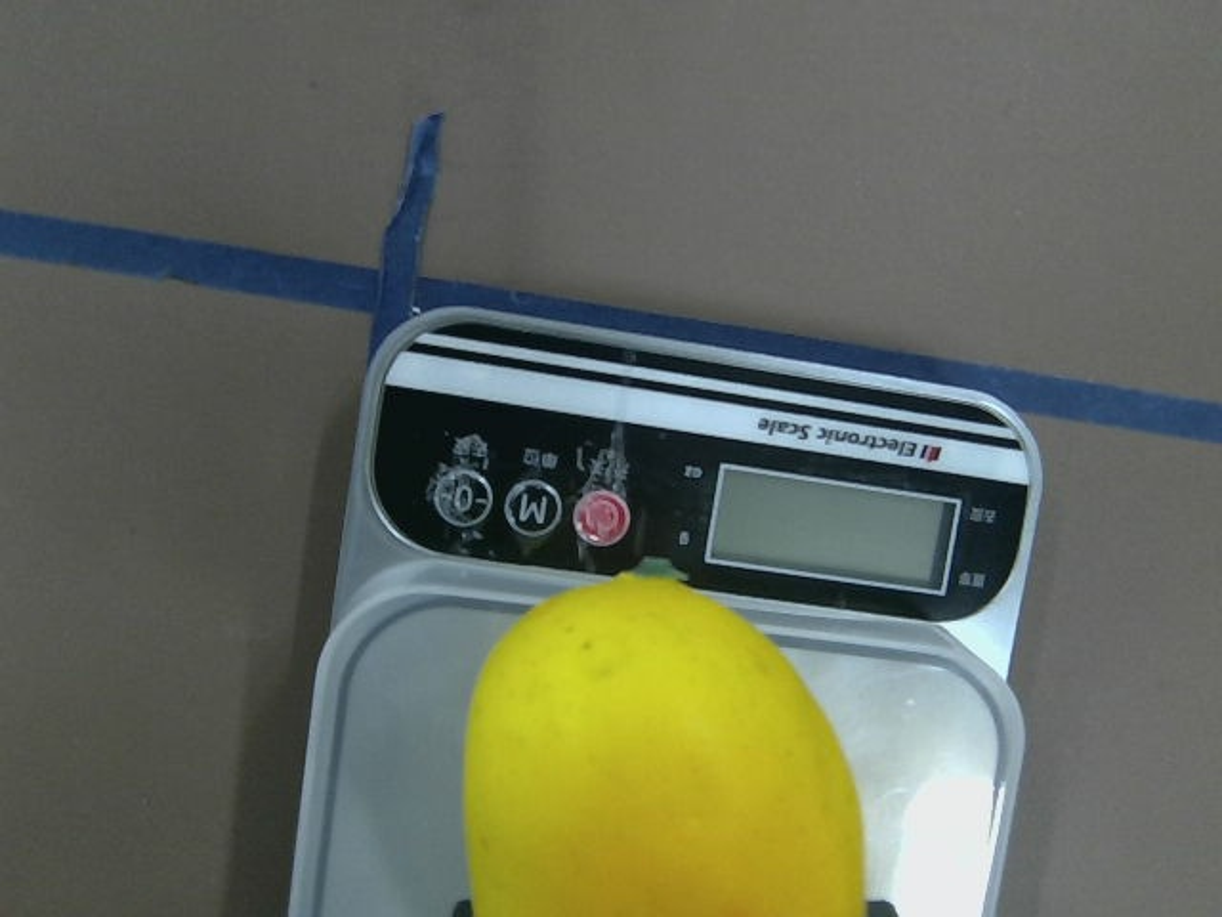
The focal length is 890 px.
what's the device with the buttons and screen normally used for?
weighing things
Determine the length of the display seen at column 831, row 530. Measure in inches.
2.2 inches
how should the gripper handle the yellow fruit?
Grip it gently around the sides so it doesn't bruise.
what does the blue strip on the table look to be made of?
adhesive tape
